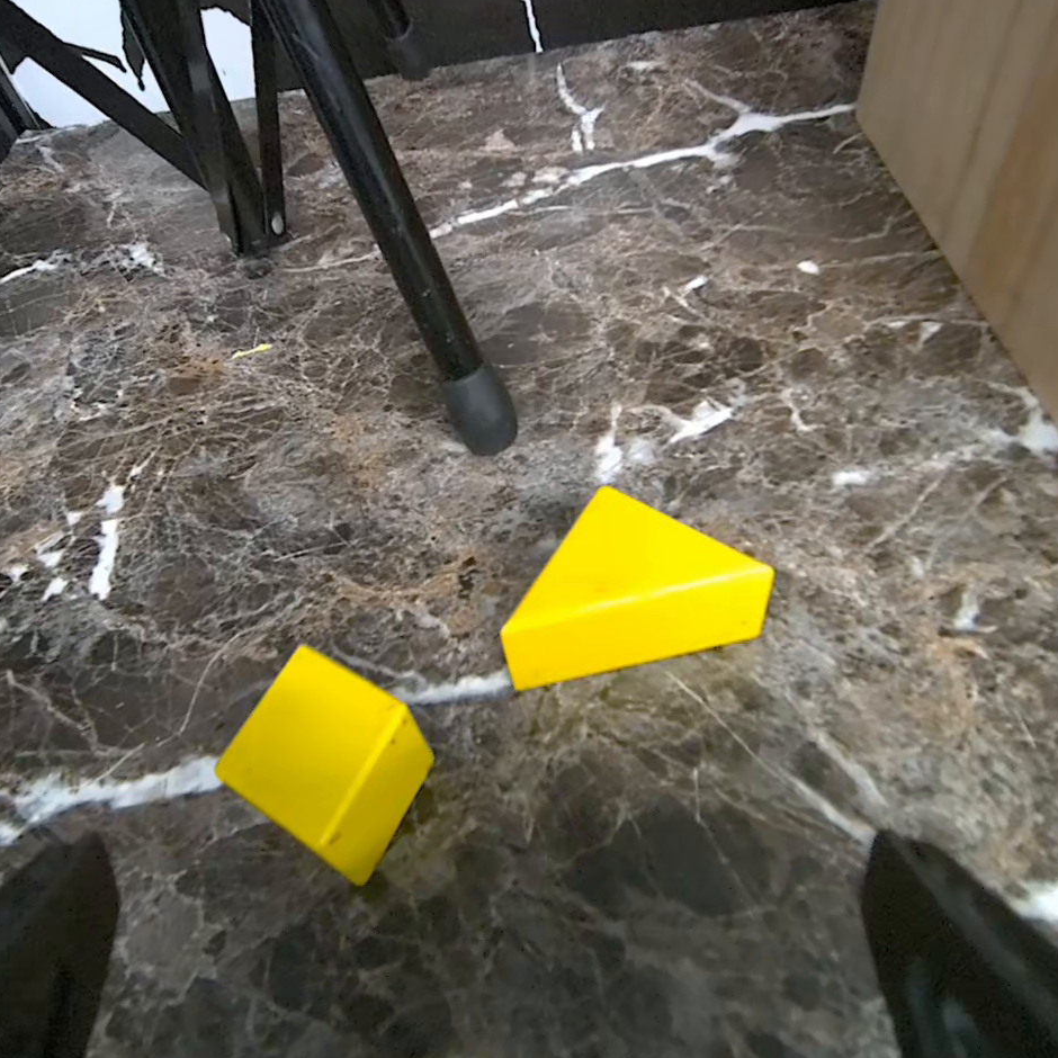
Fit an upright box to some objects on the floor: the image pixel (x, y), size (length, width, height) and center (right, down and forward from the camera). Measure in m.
yellow cube: [331, 758]; [0.030, 0.027, 0.031]; [-0.038, 0.046, 0.158] m
yellow triangular block: [630, 583]; [0.057, 0.026, 0.029]; [0.022, 0.012, 0.174] m

